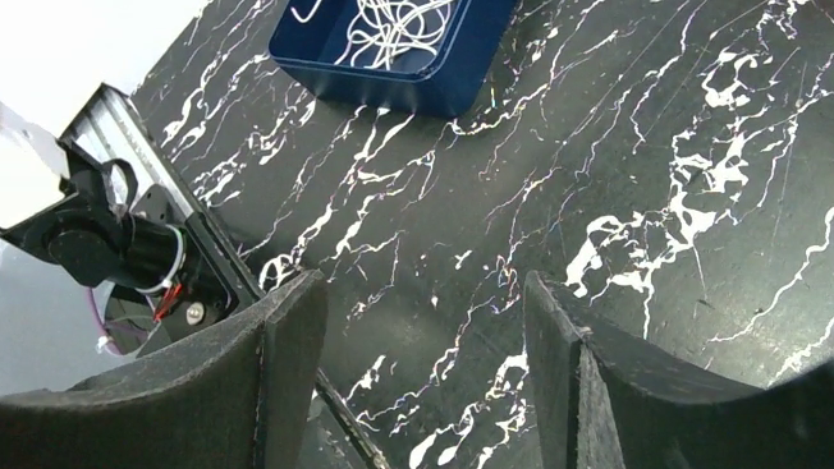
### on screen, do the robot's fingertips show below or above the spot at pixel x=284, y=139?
In the picture, the robot's fingertips are below the spot at pixel x=284, y=139.

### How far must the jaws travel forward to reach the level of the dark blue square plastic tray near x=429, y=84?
Close to 24.5 centimetres.

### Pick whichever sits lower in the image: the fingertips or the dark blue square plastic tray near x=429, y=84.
The fingertips are lower in the image.

